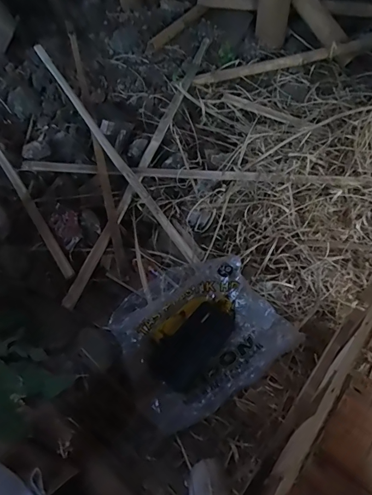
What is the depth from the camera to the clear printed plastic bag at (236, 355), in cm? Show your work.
Edges: (146, 418), (285, 319)
Physical size across the line of sight ≈ 31.1 cm
Apparent size = sqrt((285 - 146)^2 + (418 - 319)^2) = 171 px
Focal length ≈ 380 px
Distance from the camera = focal length * physical size / apparent size = 380 * 31.1 / 171 = 69.1 cm
